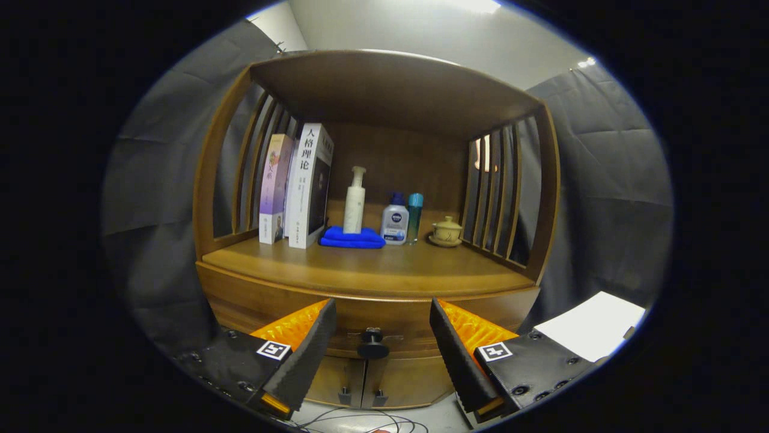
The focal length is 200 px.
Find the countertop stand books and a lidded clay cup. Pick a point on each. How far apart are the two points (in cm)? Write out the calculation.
Countertop stand books: at (301, 186), depth ~ 31.8 cm
Lidded clay cup: at (446, 232), depth ~ 48.7 cm
Offset in the image plane ~ 31.6 cm
Depth offset = 48.7 - 31.8 = 16.9 cm
Straight-line distance = sqrt(offset in the image plane**2 + depth offset**2) = sqrt(31.6**2 + 16.9**2) = 35.8 cm
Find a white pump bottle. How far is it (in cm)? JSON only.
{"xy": [354, 201], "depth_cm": 43.5}
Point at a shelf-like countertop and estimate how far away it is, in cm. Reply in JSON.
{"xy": [367, 265], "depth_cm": 29.8}
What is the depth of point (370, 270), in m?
0.277
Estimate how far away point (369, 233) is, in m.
0.430
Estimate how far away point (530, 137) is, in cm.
93.4
